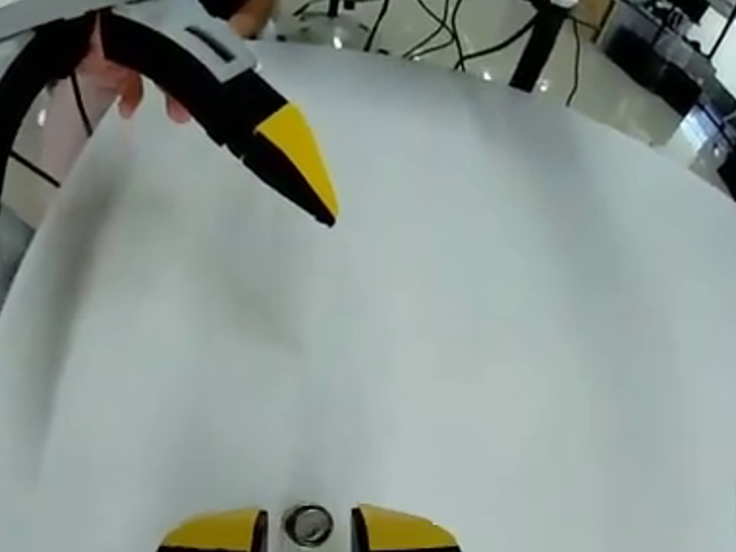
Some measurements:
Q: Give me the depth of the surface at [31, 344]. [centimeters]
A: The surface at [31, 344] sits about 16 centimeters away.
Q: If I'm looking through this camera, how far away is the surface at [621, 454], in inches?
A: 8 inches.
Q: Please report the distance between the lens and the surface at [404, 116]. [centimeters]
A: Maybe 34 centimeters.
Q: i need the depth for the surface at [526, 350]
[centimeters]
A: Roughly 23 centimeters.
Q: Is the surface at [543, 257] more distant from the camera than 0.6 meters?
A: No.
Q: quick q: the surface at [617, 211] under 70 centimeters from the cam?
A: Yes.
